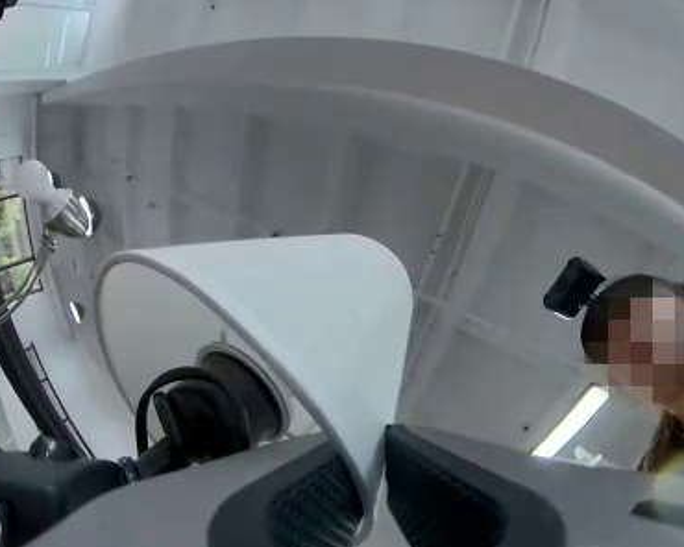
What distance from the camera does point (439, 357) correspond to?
8.367 ft

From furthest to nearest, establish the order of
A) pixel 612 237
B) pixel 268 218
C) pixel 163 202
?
pixel 163 202
pixel 268 218
pixel 612 237

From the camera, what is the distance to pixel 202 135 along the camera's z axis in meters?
3.271

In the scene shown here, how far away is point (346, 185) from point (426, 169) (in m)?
0.773

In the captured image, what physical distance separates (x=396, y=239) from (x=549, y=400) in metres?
2.165

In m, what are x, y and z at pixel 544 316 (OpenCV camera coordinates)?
(1.696, 0.349, 1.984)

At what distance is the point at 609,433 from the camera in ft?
4.500

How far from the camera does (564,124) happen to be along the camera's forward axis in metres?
0.749

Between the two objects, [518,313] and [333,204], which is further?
[333,204]

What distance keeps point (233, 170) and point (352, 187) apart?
1.596 metres

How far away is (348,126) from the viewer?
2437mm

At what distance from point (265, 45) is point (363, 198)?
5.106 ft

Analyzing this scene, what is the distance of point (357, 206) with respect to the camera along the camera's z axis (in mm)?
2621

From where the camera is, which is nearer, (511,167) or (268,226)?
(511,167)

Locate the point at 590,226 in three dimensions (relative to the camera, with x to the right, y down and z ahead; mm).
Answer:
(1877, -394, 1661)

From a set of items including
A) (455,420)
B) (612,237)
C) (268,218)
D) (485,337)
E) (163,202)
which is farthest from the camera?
(163,202)

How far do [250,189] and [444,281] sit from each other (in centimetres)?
241.6

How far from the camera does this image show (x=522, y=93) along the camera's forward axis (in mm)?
791

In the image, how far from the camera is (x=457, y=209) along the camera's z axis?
211.0 centimetres

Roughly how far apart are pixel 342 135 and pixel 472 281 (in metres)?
1.774

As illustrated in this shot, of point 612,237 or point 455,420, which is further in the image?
point 455,420

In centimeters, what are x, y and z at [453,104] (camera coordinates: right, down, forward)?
(40.9, -64.7, 92.4)

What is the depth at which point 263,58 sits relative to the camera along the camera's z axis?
1.259 m
